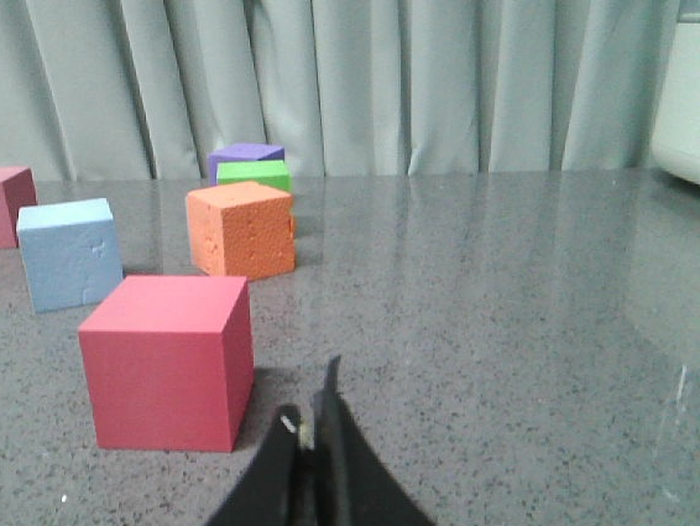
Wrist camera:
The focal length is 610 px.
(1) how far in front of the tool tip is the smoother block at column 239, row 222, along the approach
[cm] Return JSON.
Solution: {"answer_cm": 32.3}
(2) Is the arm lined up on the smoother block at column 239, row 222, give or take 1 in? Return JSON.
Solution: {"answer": false}
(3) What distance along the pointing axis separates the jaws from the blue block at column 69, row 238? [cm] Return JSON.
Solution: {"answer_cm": 29.3}
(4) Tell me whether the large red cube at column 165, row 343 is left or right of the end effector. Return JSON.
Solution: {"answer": "left"}
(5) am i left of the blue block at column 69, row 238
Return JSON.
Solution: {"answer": false}
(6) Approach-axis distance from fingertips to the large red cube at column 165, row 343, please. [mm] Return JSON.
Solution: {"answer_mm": 130}
